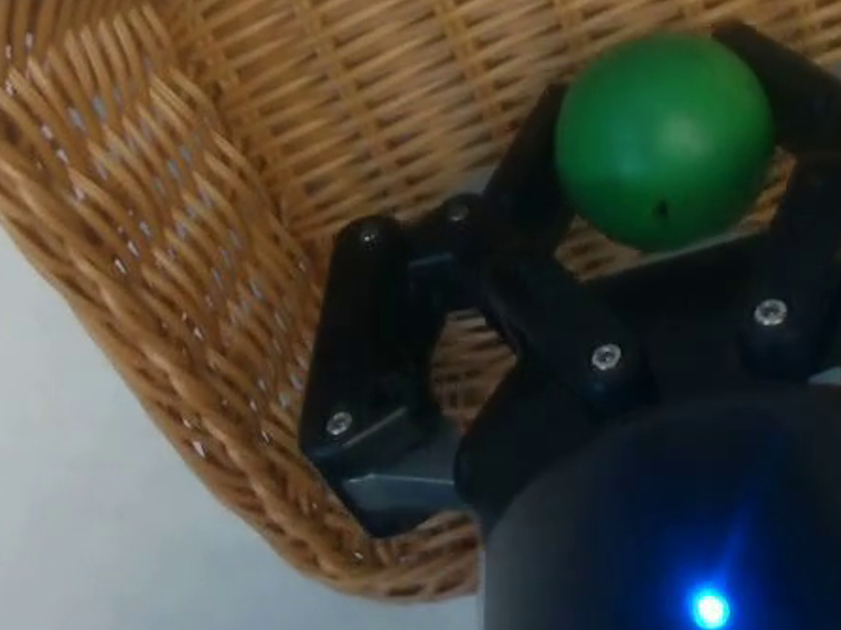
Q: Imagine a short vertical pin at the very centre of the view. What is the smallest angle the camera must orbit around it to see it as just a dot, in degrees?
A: Approx. 35°
